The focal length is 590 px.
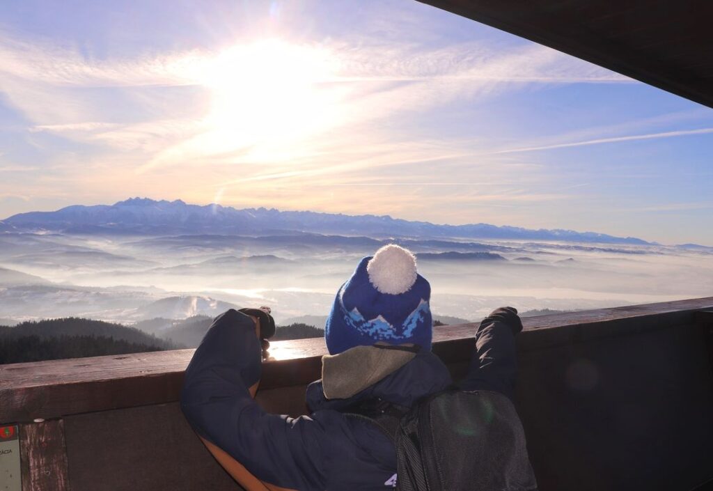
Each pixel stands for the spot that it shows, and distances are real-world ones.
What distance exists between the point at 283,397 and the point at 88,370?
2.07 ft

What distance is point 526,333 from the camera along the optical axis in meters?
2.82

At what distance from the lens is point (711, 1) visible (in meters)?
3.52

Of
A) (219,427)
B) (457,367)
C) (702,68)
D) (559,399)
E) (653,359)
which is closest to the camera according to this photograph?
(219,427)

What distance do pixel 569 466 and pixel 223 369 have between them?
2.29 meters

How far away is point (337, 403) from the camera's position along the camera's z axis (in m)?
1.53

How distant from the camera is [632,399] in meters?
3.60

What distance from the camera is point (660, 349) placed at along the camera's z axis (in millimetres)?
3936

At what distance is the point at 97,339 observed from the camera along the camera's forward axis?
218 cm

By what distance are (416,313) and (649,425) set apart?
2.89 m

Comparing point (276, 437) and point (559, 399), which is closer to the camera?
point (276, 437)

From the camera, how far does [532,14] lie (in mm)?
3621

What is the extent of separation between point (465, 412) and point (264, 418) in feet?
1.60

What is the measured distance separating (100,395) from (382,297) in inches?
32.5

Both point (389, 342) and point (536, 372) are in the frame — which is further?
point (536, 372)

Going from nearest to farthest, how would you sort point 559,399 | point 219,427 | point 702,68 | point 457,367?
point 219,427 → point 457,367 → point 559,399 → point 702,68

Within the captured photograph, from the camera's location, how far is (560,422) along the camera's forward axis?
304 centimetres

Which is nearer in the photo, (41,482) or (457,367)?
(41,482)

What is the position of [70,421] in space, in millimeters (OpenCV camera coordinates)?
(-783, 481, 1611)

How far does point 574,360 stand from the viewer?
10.5ft

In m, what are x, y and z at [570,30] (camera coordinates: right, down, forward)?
(1.42, -1.42, 3.89)

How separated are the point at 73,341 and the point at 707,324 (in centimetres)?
418

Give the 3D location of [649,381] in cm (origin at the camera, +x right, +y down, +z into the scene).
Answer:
(188, 87, 376)
